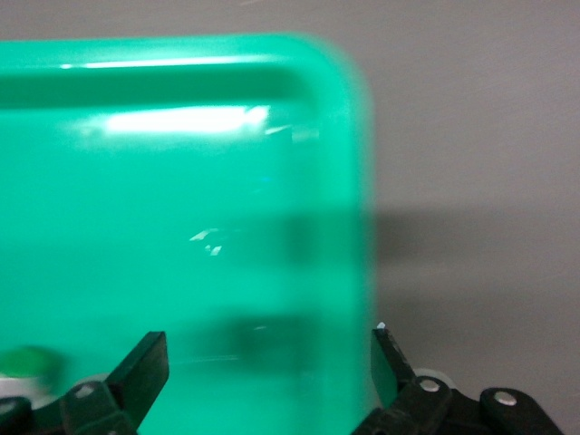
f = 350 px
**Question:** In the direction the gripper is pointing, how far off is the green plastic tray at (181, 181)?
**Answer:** around 3.5 centimetres

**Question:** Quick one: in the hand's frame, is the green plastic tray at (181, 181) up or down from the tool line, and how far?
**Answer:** 8.1 centimetres up

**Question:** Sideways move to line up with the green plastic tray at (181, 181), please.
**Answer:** 5.1 centimetres to the left

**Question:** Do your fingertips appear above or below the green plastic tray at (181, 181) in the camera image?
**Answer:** below

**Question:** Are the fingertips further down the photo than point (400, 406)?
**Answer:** no

